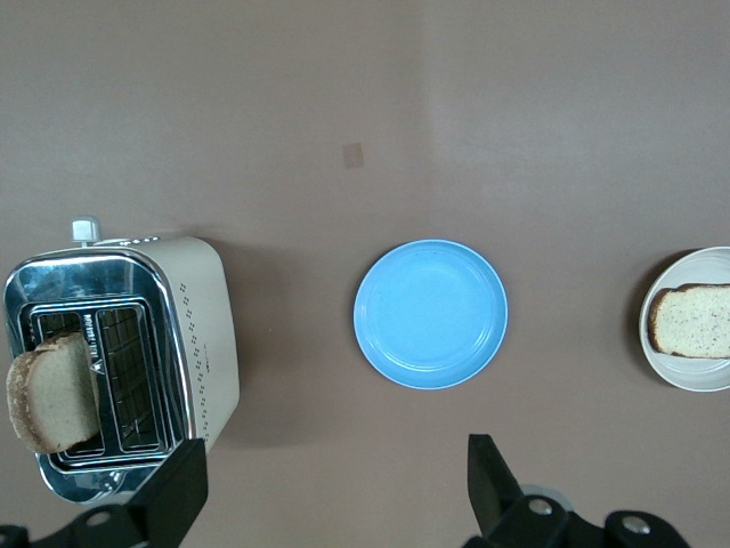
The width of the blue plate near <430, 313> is two hundred one millimetres.
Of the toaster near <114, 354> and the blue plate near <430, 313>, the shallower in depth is the toaster.
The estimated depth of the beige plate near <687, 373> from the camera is six hundred one millimetres.
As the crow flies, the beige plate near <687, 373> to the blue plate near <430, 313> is three hundred sixty-seven millimetres.
